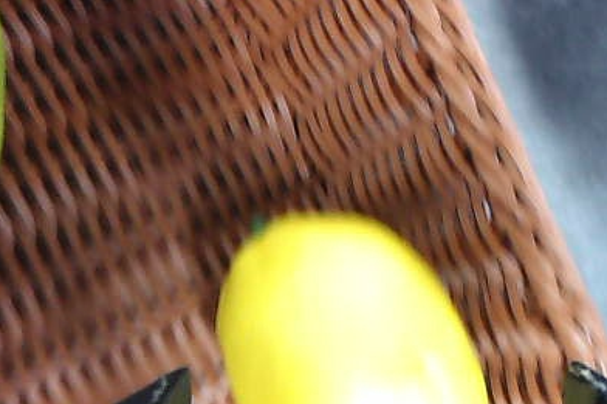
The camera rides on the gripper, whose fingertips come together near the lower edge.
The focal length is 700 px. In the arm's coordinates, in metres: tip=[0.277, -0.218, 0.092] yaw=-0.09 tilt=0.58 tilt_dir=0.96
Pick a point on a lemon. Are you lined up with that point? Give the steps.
Lemon: pixel (355, 367)
Spot straight below the gripper: (351, 383)
Error right in the image ≈ 0.001 m
Error up in the image ≈ 0.003 m
Image right, in the arm's axes = (cos(yaw), sin(yaw)) = (cos(-0.09), sin(-0.09)) = (0.996, -0.090)
Image up, in the arm's axes = (-sin(yaw), cos(yaw)) = (0.090, 0.996)
Move = error right × image right + error up × image up = 0.001 × (0.996, -0.090) + 0.003 × (0.090, 0.996) = (0.001, 0.003) m
Goal = tip + move = (0.277, -0.218) + (0.001, 0.003) = (0.278, -0.215) m
Length of the move = √(0.001² + 0.003²) = 0.003 m
Lined up (within 0.02 m)? 0.003 < 0.02, so yes
